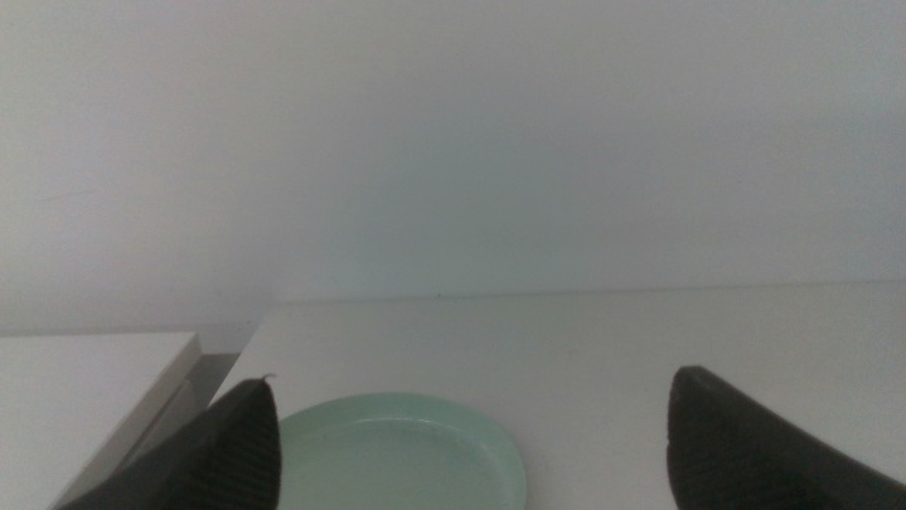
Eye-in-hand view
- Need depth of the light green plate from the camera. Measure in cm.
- 42.8 centimeters
